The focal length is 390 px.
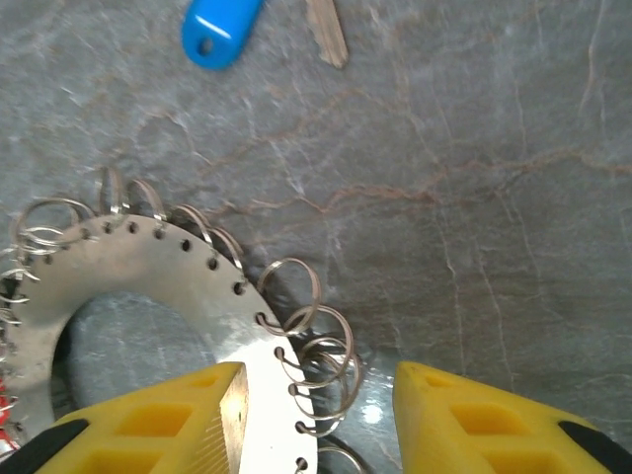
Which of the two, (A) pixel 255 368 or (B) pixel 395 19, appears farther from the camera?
(A) pixel 255 368

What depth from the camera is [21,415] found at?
16.1 cm

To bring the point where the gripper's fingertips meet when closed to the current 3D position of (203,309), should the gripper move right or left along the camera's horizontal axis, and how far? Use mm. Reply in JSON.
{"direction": "left", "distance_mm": 39}

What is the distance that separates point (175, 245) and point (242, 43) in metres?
0.07

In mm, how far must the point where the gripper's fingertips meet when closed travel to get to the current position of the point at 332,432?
36

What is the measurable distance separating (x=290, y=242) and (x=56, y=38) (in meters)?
0.12

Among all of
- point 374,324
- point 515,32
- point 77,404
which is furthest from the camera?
point 77,404

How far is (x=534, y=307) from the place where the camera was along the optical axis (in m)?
0.09

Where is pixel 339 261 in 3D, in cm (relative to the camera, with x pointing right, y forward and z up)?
(0.6, 11.2, -0.8)

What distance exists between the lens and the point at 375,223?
10.6 centimetres

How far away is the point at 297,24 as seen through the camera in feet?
0.35

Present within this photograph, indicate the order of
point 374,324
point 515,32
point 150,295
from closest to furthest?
point 515,32, point 374,324, point 150,295

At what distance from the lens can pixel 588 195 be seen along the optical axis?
87mm

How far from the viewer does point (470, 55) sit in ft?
0.30

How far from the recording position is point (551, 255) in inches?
3.60

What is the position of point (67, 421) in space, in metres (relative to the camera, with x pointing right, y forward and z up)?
(-0.042, 0.064, -0.031)

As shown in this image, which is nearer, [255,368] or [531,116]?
[531,116]

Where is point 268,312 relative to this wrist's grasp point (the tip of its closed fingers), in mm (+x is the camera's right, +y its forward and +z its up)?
(-16, 25, 11)

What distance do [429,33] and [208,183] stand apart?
0.08 m

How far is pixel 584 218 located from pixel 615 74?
3.2 centimetres

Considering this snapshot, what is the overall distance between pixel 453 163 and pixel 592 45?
38 mm

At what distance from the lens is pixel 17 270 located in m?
0.16

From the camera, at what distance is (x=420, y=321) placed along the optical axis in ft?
0.34

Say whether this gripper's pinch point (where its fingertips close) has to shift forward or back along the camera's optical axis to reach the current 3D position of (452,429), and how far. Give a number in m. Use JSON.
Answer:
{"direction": "back", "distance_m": 0.032}

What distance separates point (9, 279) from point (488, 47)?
0.20 metres

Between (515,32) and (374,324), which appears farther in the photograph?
(374,324)

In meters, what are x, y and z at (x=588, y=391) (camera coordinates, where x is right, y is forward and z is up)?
(0.064, 0.092, -0.038)
